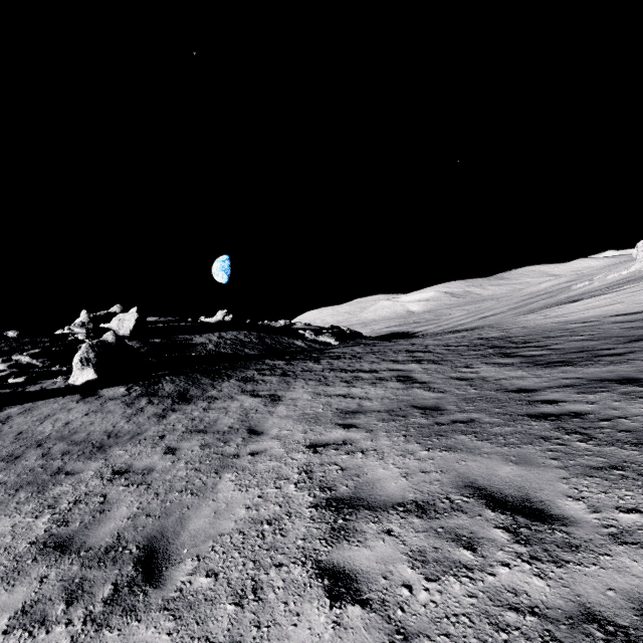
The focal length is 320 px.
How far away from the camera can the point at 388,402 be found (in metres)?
8.65

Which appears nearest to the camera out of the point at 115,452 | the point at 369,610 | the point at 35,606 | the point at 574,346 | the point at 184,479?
the point at 369,610

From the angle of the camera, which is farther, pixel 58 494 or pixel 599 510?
pixel 58 494

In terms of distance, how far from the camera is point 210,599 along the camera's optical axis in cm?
306

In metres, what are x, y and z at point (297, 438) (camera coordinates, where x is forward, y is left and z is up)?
(6.82, 0.50, -2.48)

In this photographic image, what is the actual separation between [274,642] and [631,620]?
8.11 ft

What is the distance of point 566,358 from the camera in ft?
33.3

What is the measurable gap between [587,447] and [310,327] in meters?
52.8

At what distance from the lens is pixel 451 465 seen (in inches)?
174

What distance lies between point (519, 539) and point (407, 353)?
49.7 feet

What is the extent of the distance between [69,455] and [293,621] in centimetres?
791

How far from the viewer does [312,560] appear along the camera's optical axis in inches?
128

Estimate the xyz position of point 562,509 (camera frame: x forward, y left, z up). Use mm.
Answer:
(3170, -2372, -1857)

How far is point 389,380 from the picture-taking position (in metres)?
11.3

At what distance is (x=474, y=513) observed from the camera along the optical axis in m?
3.39

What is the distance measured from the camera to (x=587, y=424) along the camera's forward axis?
16.7 feet

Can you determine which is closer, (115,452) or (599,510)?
(599,510)

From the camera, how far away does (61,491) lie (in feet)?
20.1

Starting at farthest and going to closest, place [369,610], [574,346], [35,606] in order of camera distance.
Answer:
[574,346], [35,606], [369,610]

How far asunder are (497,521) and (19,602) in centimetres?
517

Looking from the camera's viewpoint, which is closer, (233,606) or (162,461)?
(233,606)

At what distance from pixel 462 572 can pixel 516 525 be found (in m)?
0.79

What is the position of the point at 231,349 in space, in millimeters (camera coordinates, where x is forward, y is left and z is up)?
(24781, 6931, -2130)
